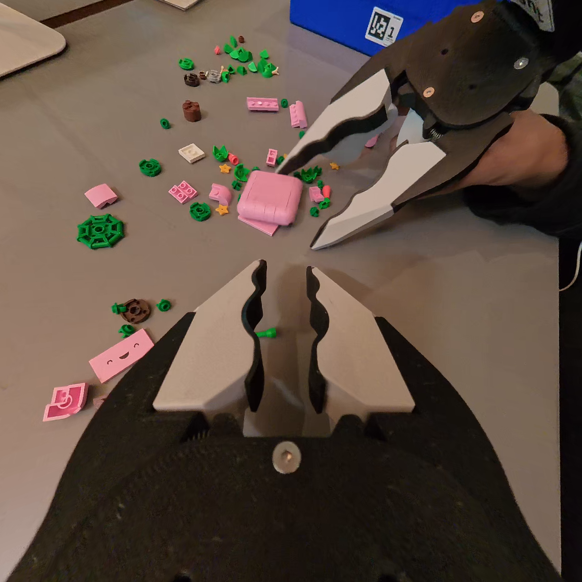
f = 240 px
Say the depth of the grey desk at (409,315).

Around 0.190m.

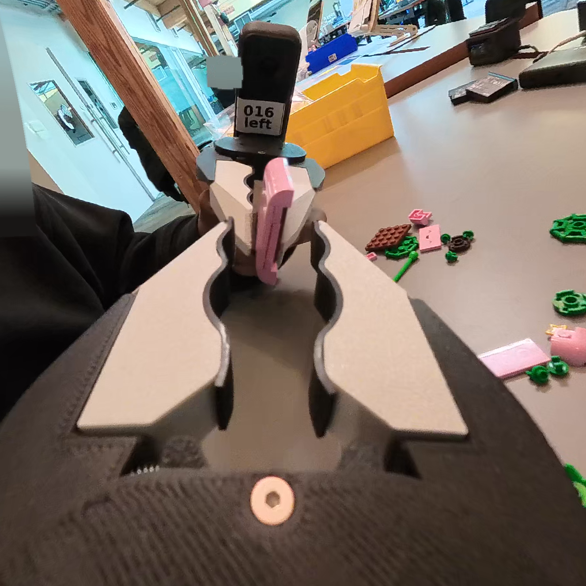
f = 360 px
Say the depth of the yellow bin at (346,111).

Around 0.498m.

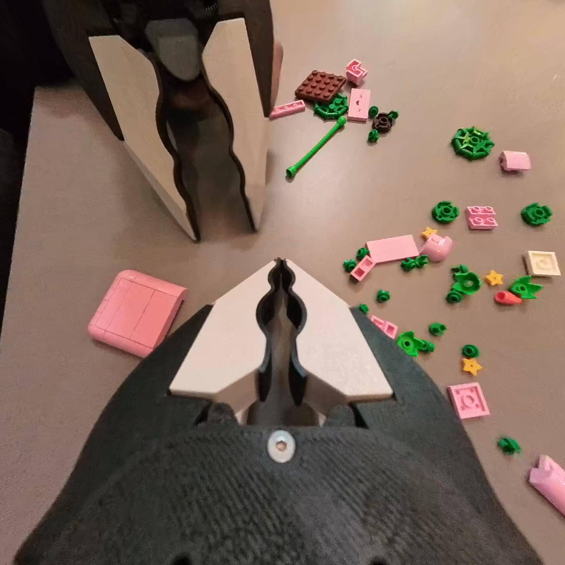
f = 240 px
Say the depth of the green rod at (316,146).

Around 0.185m.

